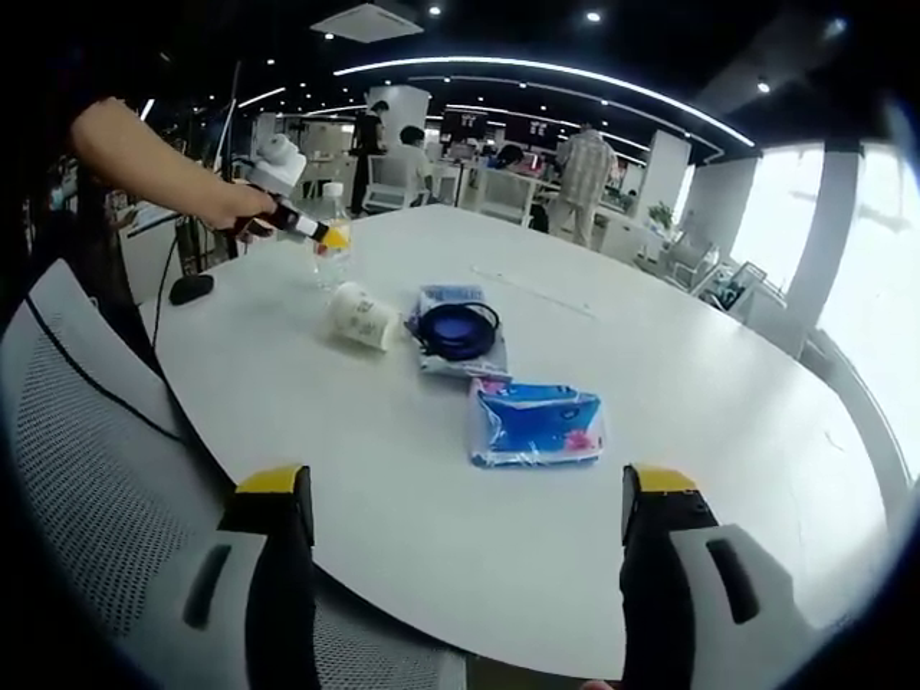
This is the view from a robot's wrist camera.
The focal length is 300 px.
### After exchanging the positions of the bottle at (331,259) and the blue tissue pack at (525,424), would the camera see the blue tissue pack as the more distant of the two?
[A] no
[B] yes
[B] yes

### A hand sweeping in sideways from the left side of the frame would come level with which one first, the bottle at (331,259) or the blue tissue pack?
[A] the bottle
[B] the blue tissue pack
[A] the bottle

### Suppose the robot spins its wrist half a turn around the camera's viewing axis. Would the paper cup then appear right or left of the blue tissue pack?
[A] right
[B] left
[A] right

